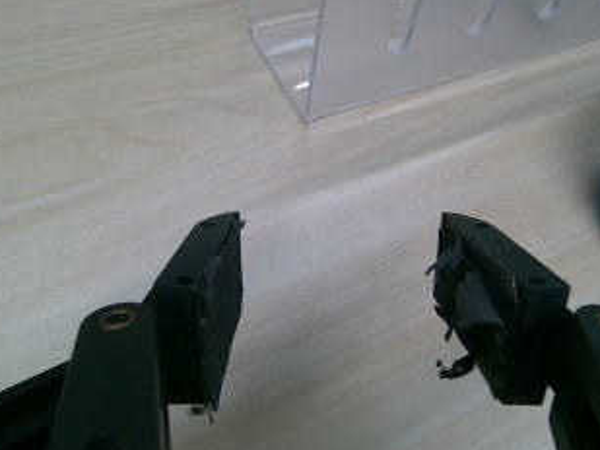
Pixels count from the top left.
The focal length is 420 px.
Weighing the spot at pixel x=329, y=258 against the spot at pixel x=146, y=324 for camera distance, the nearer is the spot at pixel x=146, y=324.
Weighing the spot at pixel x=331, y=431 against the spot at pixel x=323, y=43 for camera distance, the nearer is the spot at pixel x=331, y=431.
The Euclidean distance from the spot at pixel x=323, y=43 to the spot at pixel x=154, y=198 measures 8.1 cm.
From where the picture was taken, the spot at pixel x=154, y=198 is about 15.4 cm away.
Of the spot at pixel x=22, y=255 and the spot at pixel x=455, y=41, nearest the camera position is the spot at pixel x=22, y=255.
